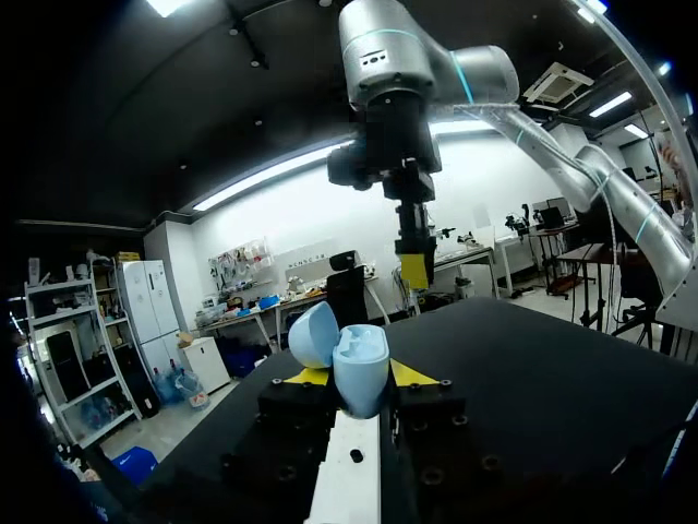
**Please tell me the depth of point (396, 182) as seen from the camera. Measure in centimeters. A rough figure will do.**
Around 17cm

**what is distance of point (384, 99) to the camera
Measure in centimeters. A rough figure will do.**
Around 17cm

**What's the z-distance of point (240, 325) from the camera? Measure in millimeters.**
Around 2962mm

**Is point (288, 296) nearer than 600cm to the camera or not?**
Yes

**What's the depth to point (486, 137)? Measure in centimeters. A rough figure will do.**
Around 291cm

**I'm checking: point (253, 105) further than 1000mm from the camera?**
Yes

